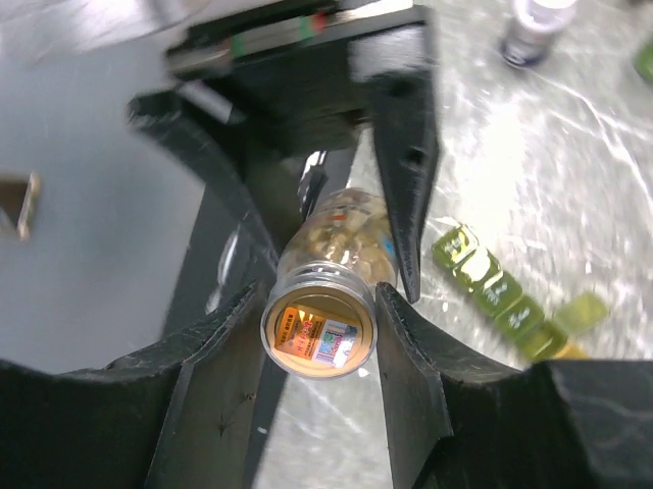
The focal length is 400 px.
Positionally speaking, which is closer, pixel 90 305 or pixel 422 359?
pixel 422 359

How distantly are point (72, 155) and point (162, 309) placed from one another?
232mm

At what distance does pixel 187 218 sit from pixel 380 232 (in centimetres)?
33.9

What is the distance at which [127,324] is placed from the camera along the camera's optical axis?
17.60 inches

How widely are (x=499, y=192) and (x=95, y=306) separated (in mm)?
463

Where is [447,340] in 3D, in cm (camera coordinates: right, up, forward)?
(2.6, -2.3, 9.2)

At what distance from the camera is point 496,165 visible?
16.43 inches

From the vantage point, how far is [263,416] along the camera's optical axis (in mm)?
417

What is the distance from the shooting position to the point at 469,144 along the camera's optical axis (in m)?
0.42

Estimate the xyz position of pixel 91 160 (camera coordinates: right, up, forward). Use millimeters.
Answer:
(-298, 100, 488)

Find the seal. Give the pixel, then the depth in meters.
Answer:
(310, 334), 0.137 meters

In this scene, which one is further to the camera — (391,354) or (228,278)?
(228,278)

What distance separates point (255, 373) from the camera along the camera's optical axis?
0.425ft

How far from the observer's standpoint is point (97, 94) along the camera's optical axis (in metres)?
0.50

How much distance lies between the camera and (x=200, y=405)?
0.08 m

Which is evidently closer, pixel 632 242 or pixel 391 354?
pixel 391 354

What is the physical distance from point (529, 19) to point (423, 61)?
1.123 ft

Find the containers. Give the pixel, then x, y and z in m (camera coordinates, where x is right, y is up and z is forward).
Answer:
(496, 290), at (0.152, -0.046, 0.375)

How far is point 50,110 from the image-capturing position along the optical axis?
51.0 centimetres
